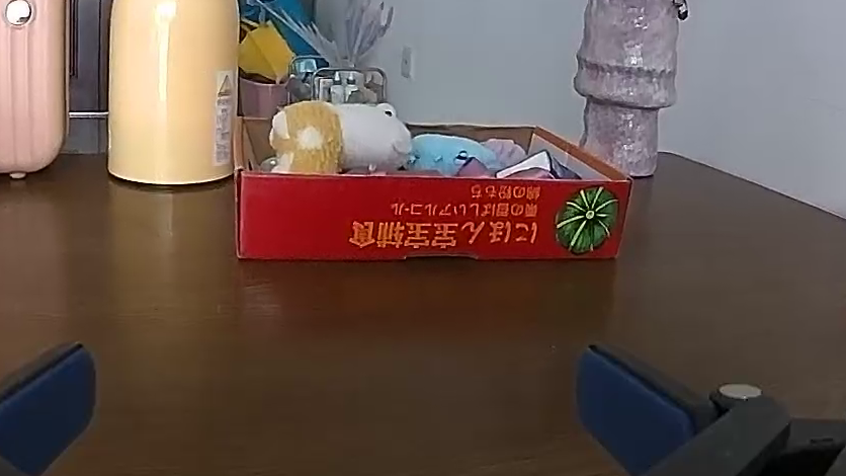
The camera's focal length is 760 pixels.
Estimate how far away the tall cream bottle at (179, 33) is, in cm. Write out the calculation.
Real size ≈ 13.6 cm
Opposite edges: (109, 32), (238, 35)
Size in the image = √((238 − 109)² + (35 − 32)²) = 129 px
Depth = focal length × real size / size in the image = 760 × 13.6 / 129 = 80.1 cm
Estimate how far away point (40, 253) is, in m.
0.56
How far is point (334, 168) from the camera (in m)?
0.62
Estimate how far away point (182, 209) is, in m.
0.69
